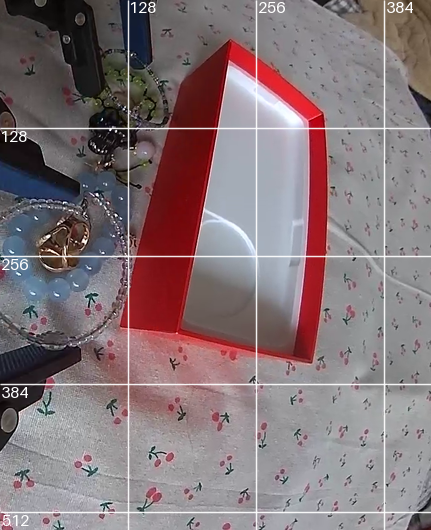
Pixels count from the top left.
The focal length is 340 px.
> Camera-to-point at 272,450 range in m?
0.219
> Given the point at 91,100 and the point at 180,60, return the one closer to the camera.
point at 91,100
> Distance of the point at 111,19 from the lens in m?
0.195
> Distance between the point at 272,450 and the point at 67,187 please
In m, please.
0.221
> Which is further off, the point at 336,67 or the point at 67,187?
point at 336,67
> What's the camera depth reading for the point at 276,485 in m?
0.212
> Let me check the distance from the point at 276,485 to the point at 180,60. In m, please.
0.332
